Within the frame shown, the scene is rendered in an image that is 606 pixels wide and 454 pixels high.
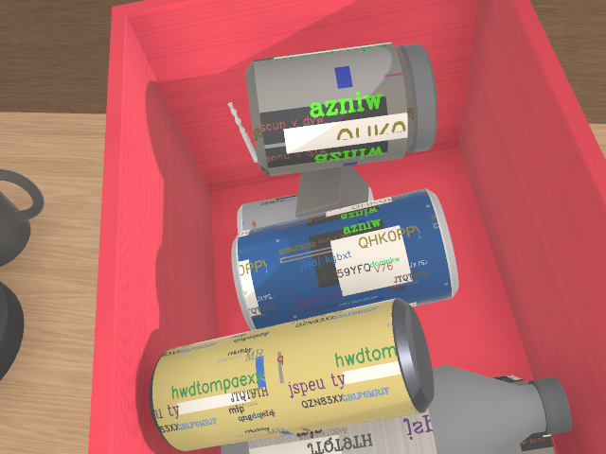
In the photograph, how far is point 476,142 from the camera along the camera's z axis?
51.4cm

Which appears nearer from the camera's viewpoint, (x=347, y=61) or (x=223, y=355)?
(x=223, y=355)

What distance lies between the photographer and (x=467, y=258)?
0.526 meters

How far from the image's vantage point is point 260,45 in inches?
17.71

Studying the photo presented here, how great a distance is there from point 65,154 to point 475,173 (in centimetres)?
41.7

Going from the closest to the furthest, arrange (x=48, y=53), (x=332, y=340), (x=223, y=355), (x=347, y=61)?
(x=332, y=340) → (x=223, y=355) → (x=347, y=61) → (x=48, y=53)

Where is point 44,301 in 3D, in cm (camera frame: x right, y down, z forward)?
(-23.6, 6.8, 56.4)

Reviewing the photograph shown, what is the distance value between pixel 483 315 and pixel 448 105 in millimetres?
181

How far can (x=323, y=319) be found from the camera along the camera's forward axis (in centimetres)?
29.2

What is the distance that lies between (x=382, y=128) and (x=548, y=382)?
0.175m

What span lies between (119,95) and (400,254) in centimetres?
19.3

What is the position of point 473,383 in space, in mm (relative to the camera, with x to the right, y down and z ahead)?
(93, 85, 335)

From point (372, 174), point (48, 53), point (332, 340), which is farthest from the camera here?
point (48, 53)

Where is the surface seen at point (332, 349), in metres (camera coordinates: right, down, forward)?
(0.013, 0.055, 0.274)

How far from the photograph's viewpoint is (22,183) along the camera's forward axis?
0.541 metres

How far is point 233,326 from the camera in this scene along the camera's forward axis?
1.716 ft

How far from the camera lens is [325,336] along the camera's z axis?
0.280 meters

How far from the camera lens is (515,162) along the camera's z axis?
420 mm

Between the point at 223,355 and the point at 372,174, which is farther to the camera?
the point at 372,174

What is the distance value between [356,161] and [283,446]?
18.2cm

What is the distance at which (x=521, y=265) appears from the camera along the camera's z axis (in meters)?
0.449

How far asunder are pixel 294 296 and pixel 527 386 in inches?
5.51
